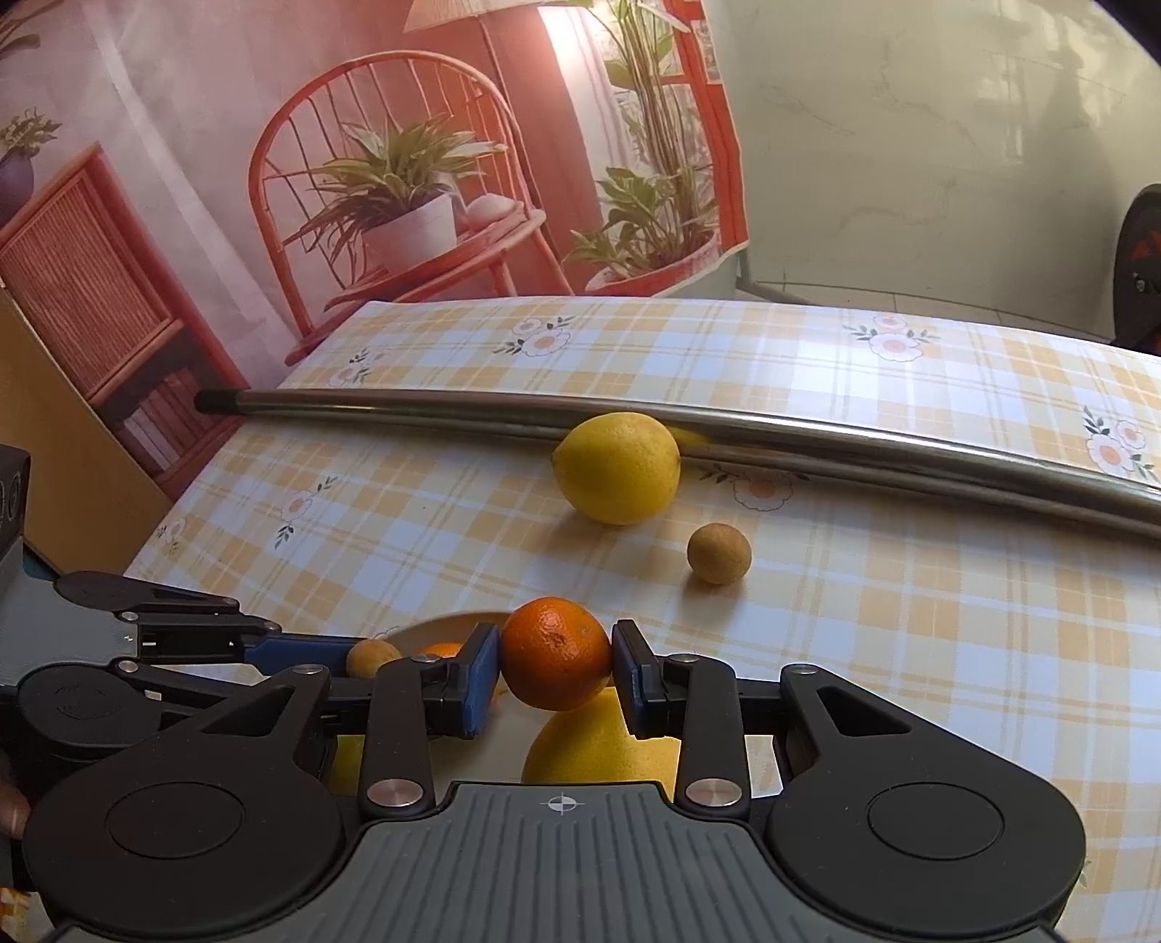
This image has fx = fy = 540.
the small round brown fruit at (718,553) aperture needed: 3 centimetres.
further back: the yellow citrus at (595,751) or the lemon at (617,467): The lemon.
